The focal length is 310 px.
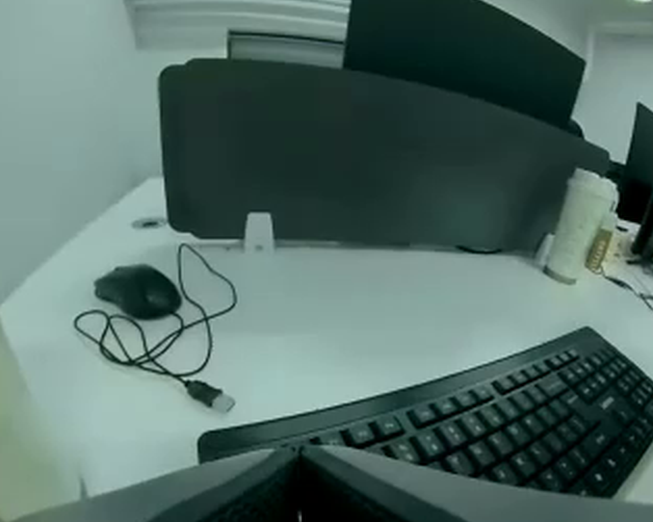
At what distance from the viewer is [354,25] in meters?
0.463

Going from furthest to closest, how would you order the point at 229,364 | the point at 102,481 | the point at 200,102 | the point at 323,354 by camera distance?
the point at 200,102 → the point at 323,354 → the point at 229,364 → the point at 102,481

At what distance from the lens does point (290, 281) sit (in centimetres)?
37.9

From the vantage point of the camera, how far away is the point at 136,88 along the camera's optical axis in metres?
2.332

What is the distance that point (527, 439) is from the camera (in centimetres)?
17.5

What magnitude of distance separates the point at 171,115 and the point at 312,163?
19.5cm

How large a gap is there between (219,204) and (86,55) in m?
2.007

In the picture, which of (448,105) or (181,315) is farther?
(448,105)

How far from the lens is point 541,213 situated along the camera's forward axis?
1.868 feet

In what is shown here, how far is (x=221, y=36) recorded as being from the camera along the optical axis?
2.515 metres

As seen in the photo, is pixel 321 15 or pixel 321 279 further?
pixel 321 15

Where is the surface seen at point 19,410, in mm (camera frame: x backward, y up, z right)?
(-76, -53, -113)

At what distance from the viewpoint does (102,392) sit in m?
0.184

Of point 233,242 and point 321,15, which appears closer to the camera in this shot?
point 233,242

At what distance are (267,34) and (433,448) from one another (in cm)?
345.8

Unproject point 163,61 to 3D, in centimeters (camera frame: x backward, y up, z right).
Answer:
(-246.8, 190.3, -145.1)

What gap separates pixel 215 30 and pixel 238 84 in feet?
9.809

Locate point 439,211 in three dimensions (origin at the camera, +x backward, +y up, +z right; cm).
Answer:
(-51.3, 8.4, 18.7)

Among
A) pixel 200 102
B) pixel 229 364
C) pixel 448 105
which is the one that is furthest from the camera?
pixel 448 105

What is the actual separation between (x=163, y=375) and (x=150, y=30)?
3.377m

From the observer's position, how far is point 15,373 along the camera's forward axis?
7.9 cm

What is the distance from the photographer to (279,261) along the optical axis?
430 mm

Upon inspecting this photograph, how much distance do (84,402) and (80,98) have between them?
202.8 centimetres
